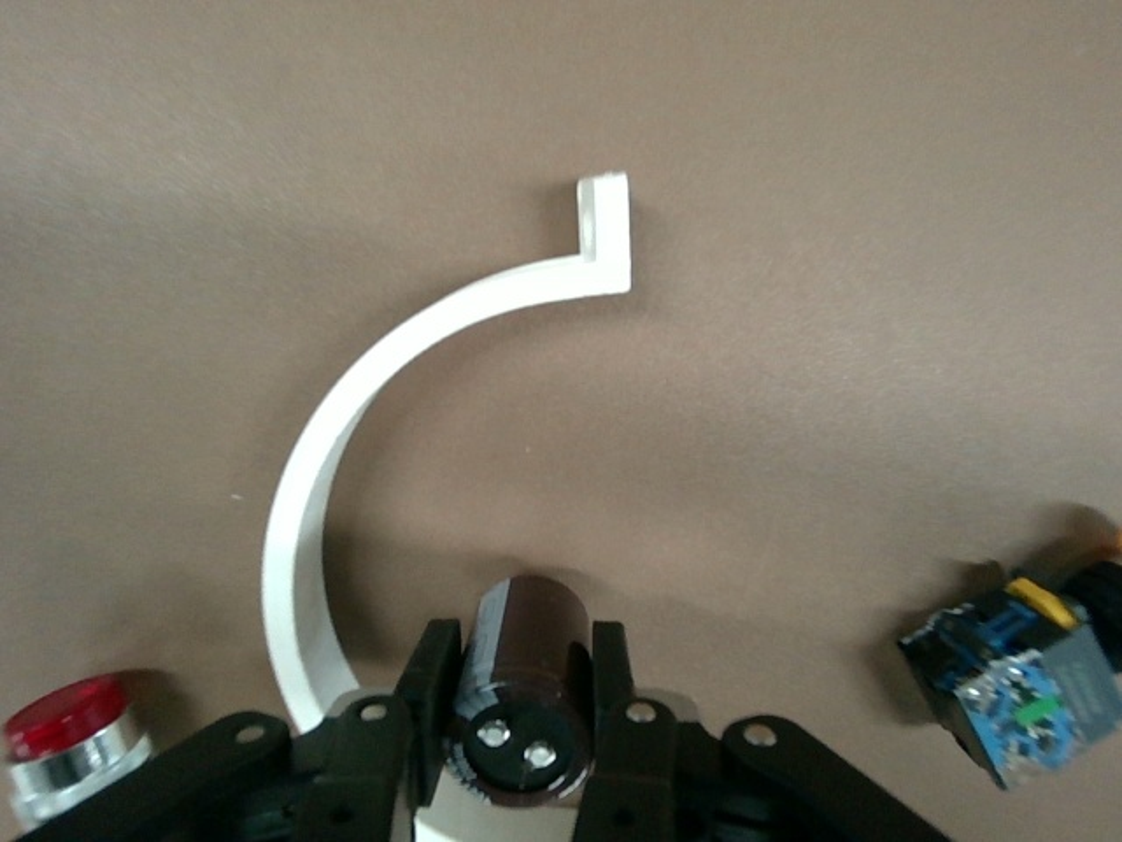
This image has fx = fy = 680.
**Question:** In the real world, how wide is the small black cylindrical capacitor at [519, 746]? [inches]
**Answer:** approx. 1.0 inches

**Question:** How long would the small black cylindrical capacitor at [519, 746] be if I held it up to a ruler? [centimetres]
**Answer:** approx. 5.3 centimetres

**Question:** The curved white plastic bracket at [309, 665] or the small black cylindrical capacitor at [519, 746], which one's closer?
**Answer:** the small black cylindrical capacitor

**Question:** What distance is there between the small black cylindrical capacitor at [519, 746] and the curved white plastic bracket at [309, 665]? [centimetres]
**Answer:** approx. 6.0 centimetres

